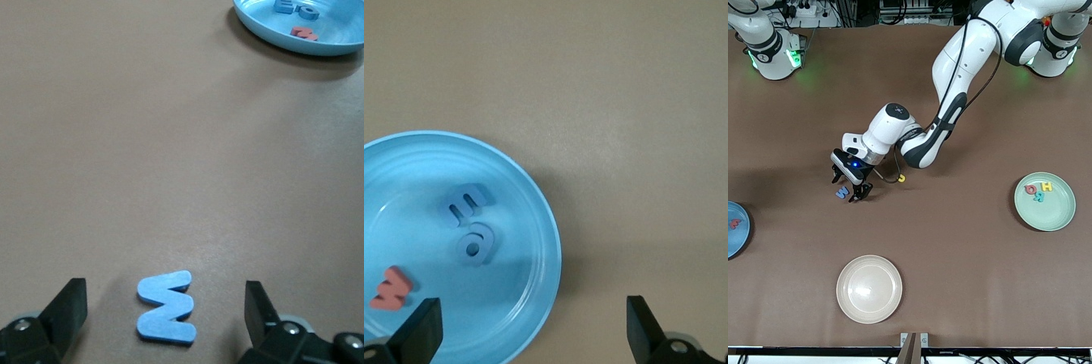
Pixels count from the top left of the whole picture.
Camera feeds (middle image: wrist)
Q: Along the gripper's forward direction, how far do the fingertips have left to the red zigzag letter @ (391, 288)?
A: 8.2 centimeters or so.
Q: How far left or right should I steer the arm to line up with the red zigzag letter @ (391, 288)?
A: For the red zigzag letter @ (391, 288): 11.9 centimeters left.
